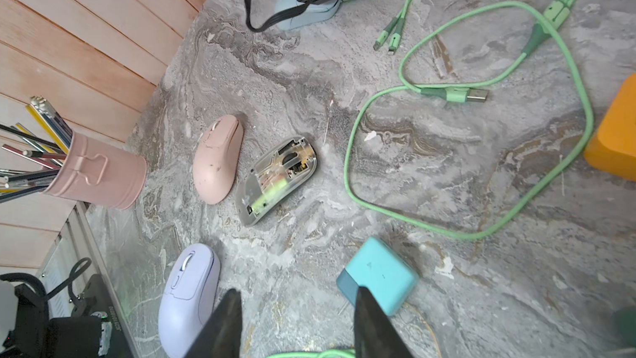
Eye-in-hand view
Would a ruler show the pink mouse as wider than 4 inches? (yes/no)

No.

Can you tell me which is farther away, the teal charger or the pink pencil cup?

Looks like the pink pencil cup.

